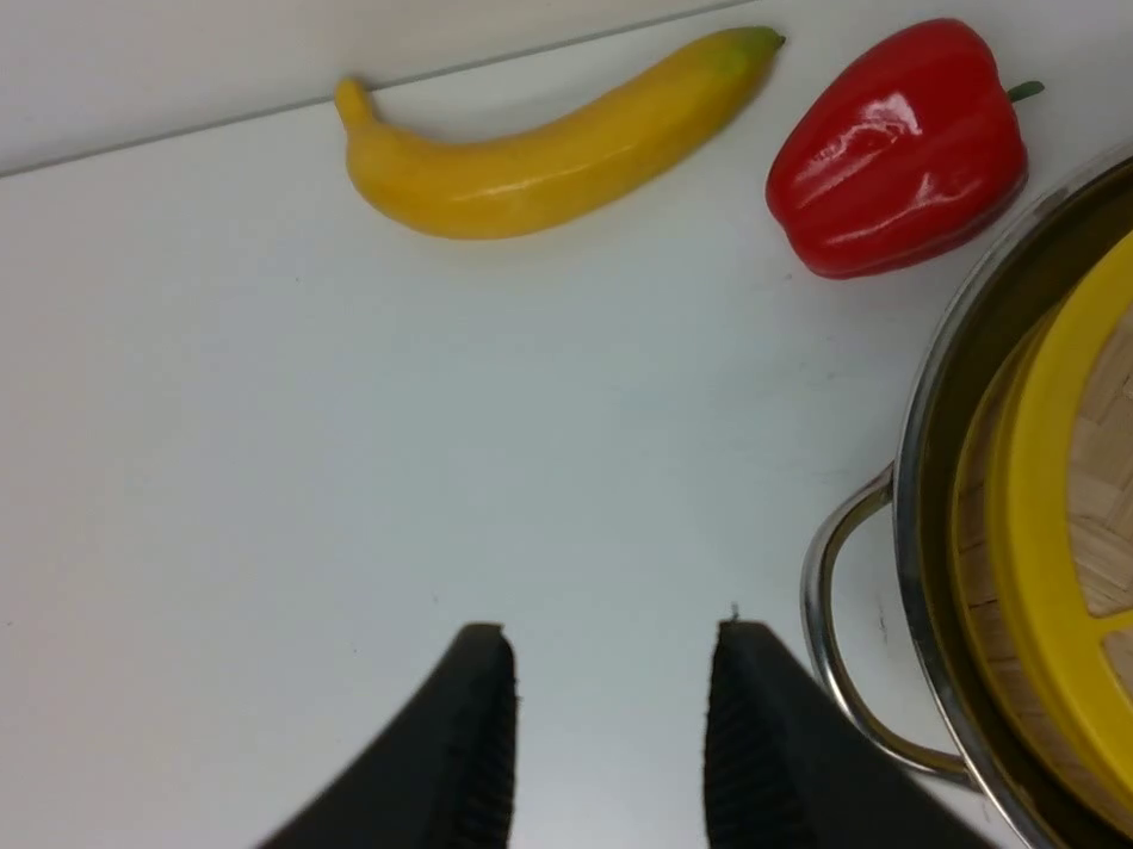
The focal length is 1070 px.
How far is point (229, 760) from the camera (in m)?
0.419
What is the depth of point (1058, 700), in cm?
29.7
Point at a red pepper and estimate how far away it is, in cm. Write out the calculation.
Position in the image: (897, 173)
Edge pixels: (832, 83), (980, 231)
Span in the image = √((980 − 832)² + (231 − 83)²) = 209 px
True span ≈ 7.4 cm
Depth = focal length × true span / span in the image = 1070 × 7.4 / 209 = 37.9 cm
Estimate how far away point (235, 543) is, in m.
0.440
